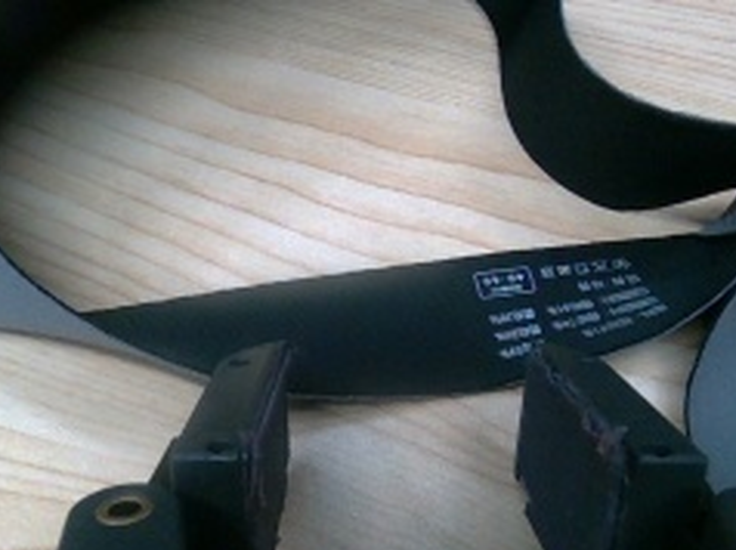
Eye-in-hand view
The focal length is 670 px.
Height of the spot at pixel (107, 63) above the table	0 mm
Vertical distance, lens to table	105 mm
